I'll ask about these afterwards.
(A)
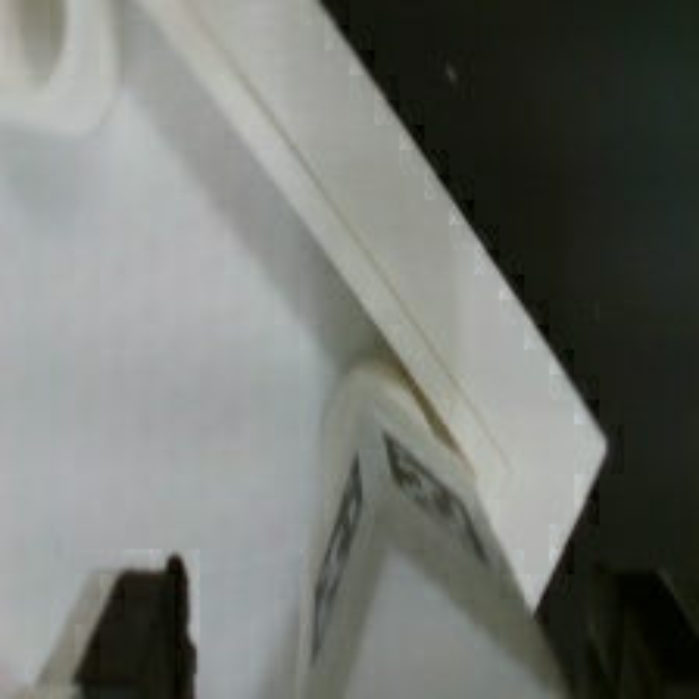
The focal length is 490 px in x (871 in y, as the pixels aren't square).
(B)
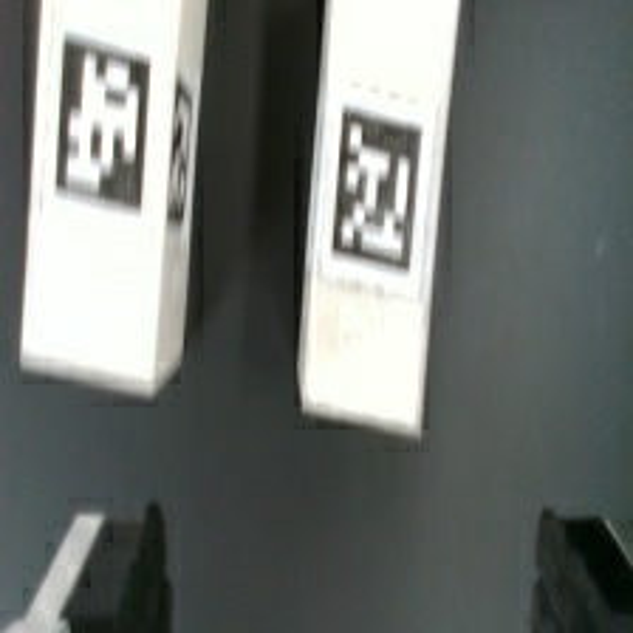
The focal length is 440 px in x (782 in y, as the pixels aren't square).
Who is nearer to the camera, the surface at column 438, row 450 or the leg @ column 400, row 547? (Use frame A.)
the leg @ column 400, row 547
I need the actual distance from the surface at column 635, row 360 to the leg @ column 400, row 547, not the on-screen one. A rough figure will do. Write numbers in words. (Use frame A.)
thirteen centimetres
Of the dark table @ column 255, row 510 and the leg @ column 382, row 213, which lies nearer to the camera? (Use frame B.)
the leg
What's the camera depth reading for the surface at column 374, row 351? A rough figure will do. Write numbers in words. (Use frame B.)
eleven centimetres
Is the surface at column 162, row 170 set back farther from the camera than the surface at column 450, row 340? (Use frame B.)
no
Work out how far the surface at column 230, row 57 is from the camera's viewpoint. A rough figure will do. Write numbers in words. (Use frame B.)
thirteen centimetres
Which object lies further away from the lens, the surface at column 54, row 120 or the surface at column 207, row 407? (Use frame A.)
the surface at column 207, row 407
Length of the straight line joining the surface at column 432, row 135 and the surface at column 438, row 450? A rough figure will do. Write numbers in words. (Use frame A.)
six centimetres
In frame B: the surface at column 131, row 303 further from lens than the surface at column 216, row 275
no
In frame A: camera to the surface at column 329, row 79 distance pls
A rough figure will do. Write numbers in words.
twelve centimetres
